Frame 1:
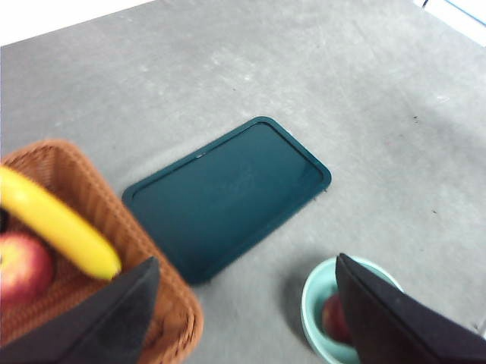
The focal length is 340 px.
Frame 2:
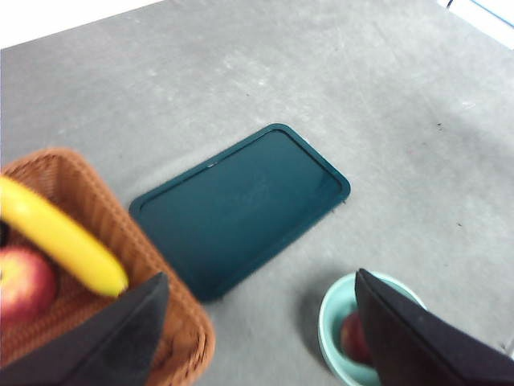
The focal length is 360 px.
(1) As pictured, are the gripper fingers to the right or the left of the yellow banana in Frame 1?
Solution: Right
